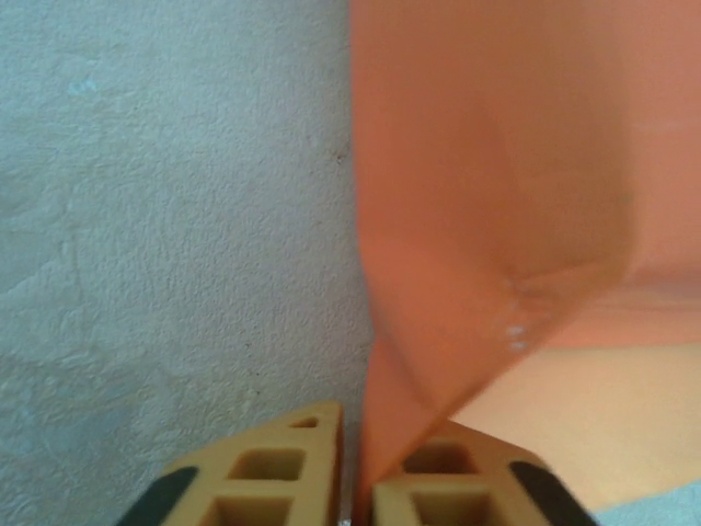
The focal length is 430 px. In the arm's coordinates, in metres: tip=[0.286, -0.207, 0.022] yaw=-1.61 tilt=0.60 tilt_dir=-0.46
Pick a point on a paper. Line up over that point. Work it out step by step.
Paper: at (483, 197)
Going straight down, the gripper lands at: (343, 409)
Offset right in the picture ≈ 0.034 m
Offset up in the picture ≈ 0.050 m
Picture right, in the arm's axes = (cos(yaw), sin(yaw)) = (cos(-1.61), sin(-1.61)) = (-0.039, -0.999)
Picture up, in the arm's axes = (-sin(yaw), cos(yaw)) = (0.999, -0.039)
Move = offset right × picture right + offset up × picture up = 0.034 × (-0.039, -0.999) + 0.050 × (0.999, -0.039) = (0.049, -0.036) m
New position = tip + move = (0.286, -0.207) + (0.049, -0.036) = (0.335, -0.243) m
Length of the move = √(0.049² + (-0.036)²) = 0.061 m
Lined up to begin with (within 0.02 m)? 0.061 ≥ 0.02, so no
